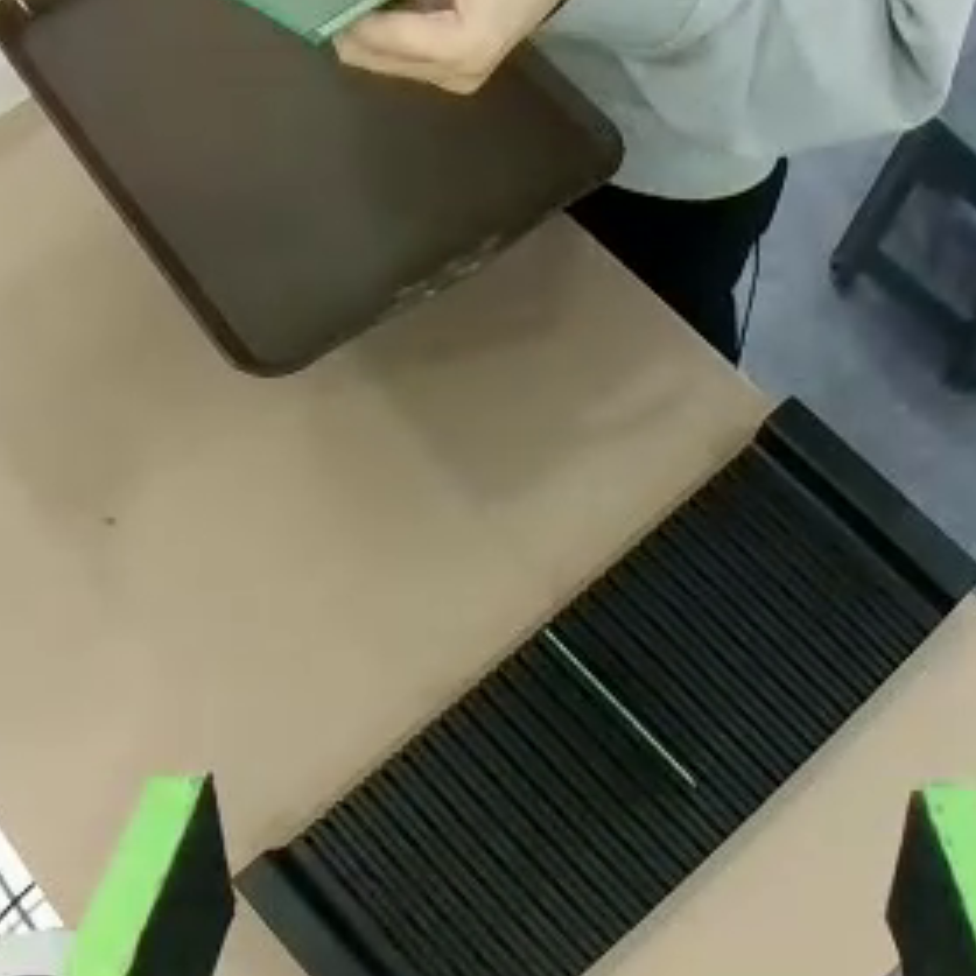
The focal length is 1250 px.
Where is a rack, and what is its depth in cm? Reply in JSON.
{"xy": [575, 795], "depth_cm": 74.8}
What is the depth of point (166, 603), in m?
0.820
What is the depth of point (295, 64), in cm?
81.5
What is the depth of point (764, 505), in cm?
82.1
